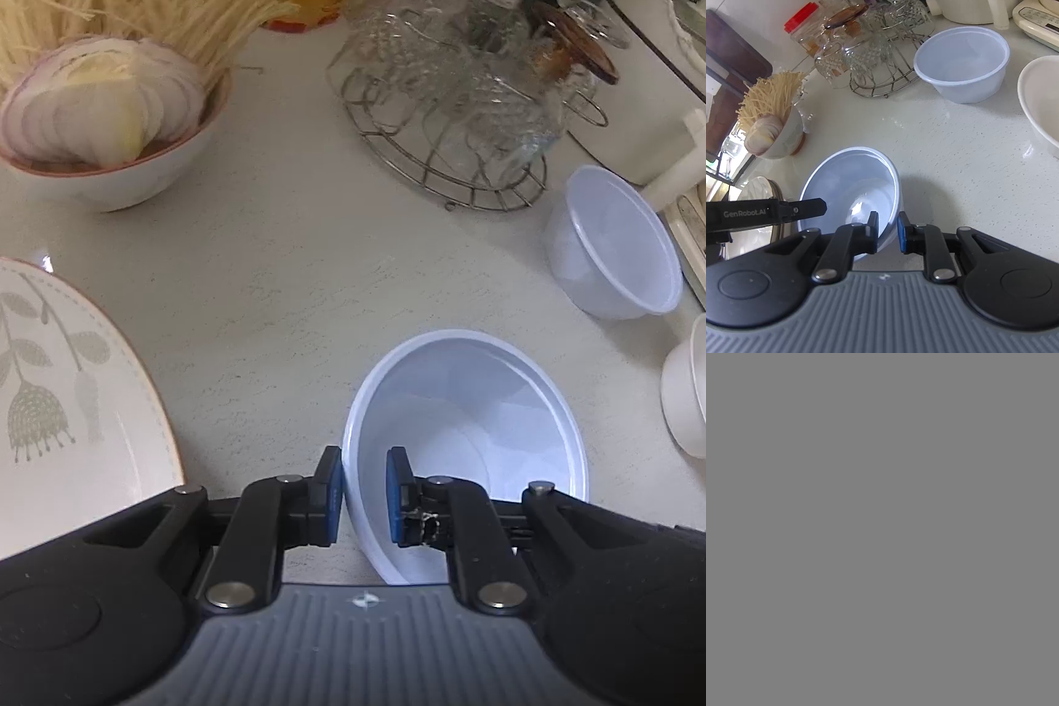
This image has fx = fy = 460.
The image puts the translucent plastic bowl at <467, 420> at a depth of 20.5 centimeters.
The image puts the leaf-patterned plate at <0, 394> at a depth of 14.8 centimeters.
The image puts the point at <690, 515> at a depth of 26.5 centimeters.
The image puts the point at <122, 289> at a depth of 20.0 centimeters.
